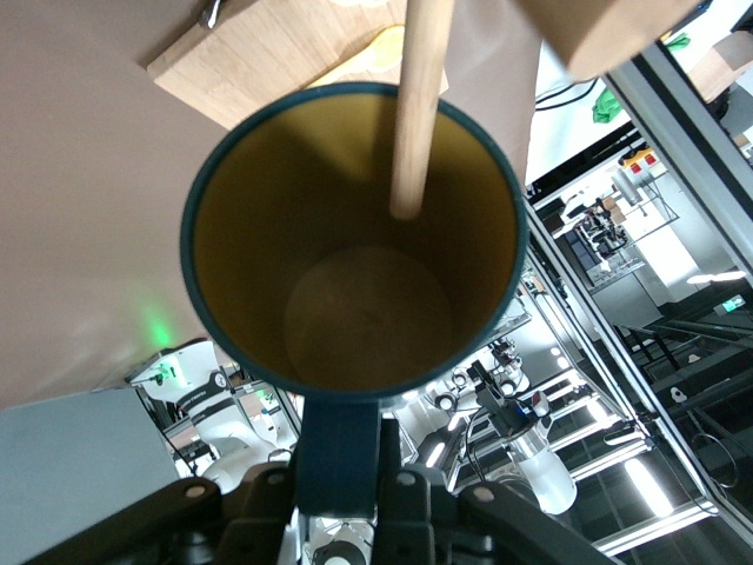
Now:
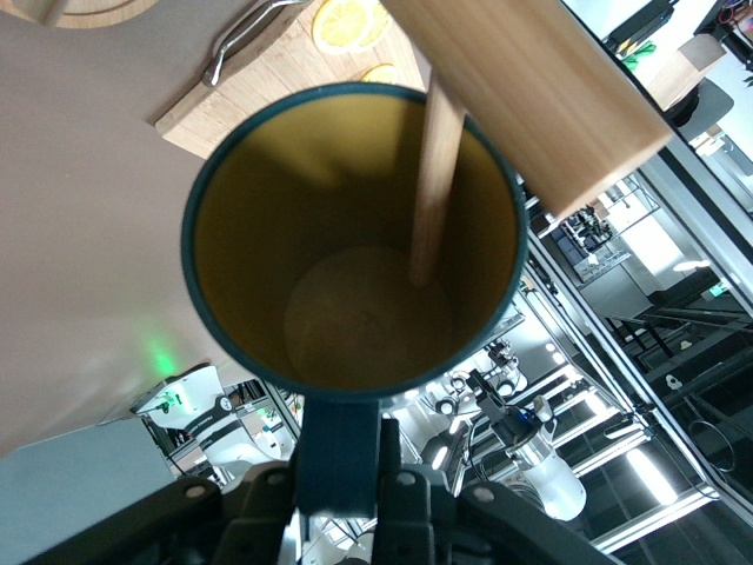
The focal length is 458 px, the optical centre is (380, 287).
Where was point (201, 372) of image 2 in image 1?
[198, 347]
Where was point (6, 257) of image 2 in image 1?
out of view
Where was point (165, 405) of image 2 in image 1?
[159, 377]
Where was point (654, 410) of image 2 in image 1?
[658, 419]
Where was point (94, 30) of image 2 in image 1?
out of view
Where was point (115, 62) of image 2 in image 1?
out of view
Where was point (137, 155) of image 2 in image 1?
[127, 102]
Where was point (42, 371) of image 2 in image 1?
[30, 330]
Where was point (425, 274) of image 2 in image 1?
moved
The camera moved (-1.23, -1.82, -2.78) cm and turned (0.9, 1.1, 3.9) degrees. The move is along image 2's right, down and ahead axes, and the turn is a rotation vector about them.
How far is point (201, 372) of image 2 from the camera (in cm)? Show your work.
Same point in image 1: (198, 347)
Lens distortion: small
Without the rotation = (198, 347) rotated by (-0.9, -1.1, -3.9) degrees = (192, 368)
Disparity in x = 192 - 201 = -9 px, too small to triangulate
Depth: about 115.6 cm
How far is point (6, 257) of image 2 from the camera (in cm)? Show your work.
Same point in image 1: out of view, so can't triangulate
Depth: about 43.2 cm
